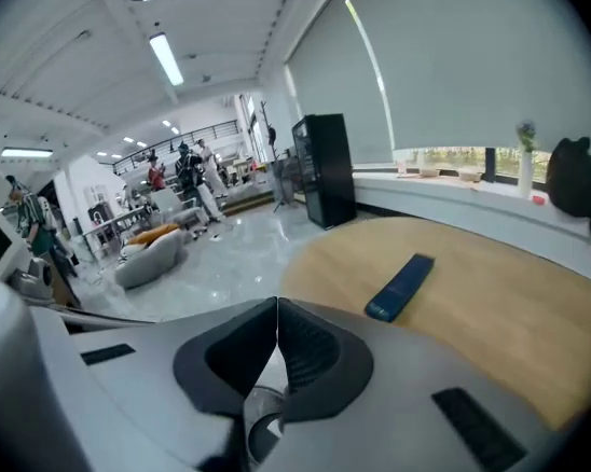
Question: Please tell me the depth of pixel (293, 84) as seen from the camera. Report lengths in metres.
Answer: 2.13

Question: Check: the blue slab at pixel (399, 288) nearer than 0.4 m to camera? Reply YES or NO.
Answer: YES

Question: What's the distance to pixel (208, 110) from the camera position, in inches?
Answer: 138

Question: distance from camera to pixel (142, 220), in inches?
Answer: 111

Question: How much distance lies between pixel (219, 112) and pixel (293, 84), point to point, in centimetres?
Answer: 289

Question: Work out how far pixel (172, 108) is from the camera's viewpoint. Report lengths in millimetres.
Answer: 2215

